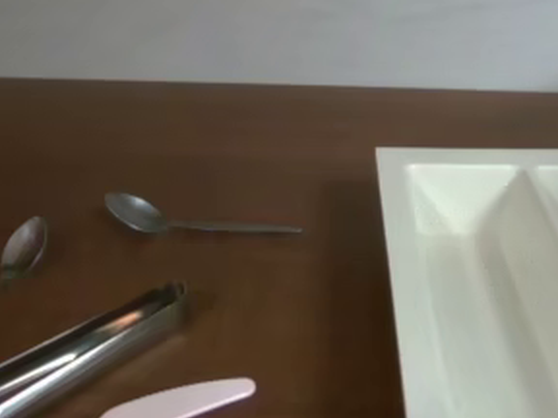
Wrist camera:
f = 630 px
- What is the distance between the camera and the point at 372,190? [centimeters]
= 46.0
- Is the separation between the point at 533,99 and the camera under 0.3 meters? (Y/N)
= N
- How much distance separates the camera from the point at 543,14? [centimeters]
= 54.9
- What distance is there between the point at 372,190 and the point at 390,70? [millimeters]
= 190
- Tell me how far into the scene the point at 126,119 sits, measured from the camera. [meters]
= 0.579
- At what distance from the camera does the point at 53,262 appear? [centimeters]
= 40.7
